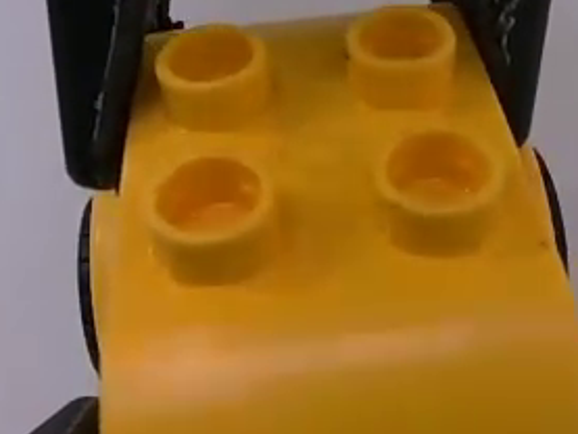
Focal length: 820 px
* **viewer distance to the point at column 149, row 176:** 3 inches
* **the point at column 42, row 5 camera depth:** 8 inches
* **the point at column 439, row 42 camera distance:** 3 inches
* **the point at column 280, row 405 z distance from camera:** 2 inches
